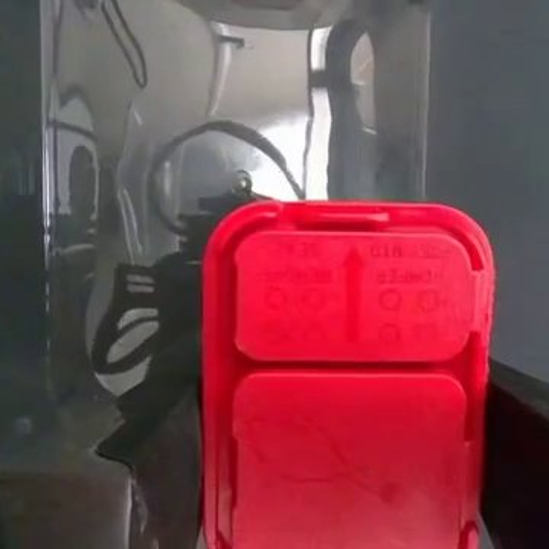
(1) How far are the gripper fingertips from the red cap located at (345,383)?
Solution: 36 mm
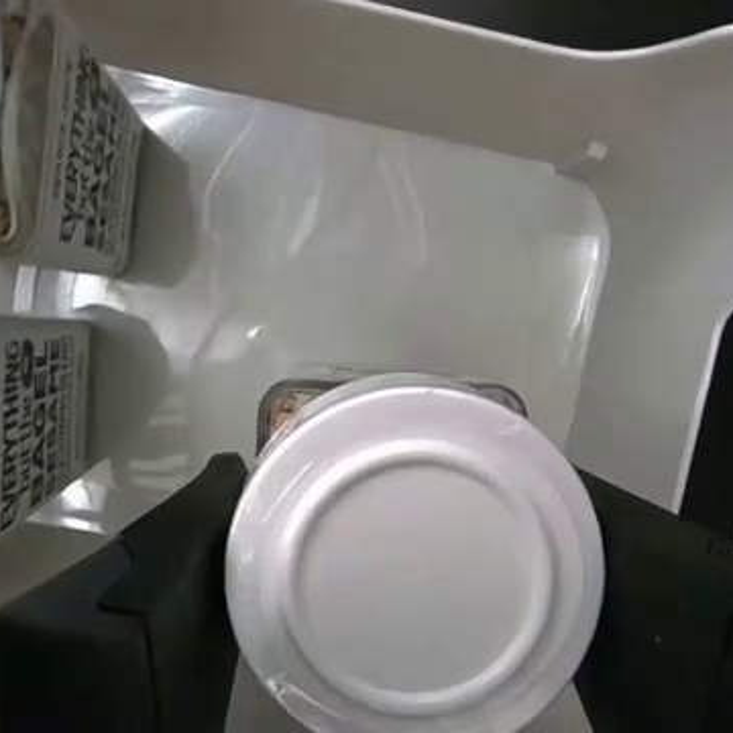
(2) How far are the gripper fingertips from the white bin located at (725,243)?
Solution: 92 mm
